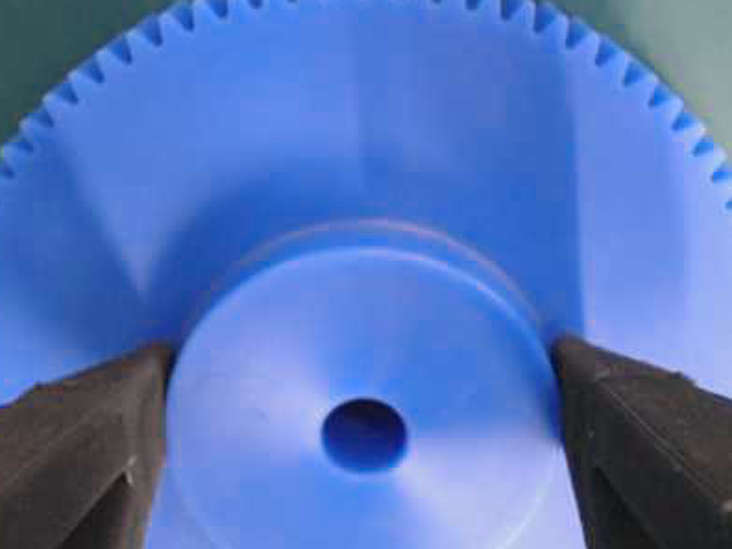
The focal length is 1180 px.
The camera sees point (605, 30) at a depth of 17.4 centimetres.
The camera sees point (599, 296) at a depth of 17.4 centimetres.
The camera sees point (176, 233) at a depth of 16.9 centimetres.
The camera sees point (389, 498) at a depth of 17.2 centimetres.
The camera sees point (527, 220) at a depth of 17.0 centimetres.
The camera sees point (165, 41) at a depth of 16.3 centimetres.
